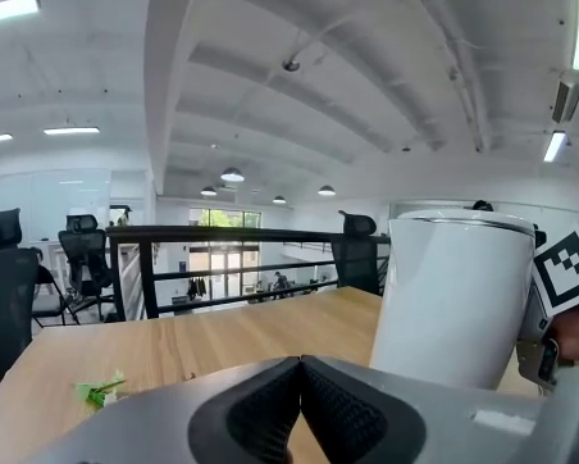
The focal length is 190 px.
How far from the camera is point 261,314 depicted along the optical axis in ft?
1.918

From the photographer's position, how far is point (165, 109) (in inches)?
64.50

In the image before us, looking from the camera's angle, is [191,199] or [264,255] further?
[264,255]

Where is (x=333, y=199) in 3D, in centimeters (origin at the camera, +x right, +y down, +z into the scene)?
(161.5, -122.5, 705.1)

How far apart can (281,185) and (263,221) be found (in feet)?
4.769

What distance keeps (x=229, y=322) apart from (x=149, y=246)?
589 millimetres

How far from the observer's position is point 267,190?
6.948 m

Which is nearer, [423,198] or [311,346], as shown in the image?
[311,346]

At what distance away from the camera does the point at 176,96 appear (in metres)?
3.162

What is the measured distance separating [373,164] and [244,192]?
4.394 meters

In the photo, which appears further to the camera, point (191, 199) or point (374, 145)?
point (191, 199)

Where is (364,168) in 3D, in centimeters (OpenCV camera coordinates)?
(240.8, -211.3, 600.7)

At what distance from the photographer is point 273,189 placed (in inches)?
274.57

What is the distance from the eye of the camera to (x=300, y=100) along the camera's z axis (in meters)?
3.494

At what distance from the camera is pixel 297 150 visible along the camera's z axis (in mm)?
5817

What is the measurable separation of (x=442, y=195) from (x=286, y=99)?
14.637 feet

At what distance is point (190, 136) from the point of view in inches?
190.28

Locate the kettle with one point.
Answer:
(456, 301)
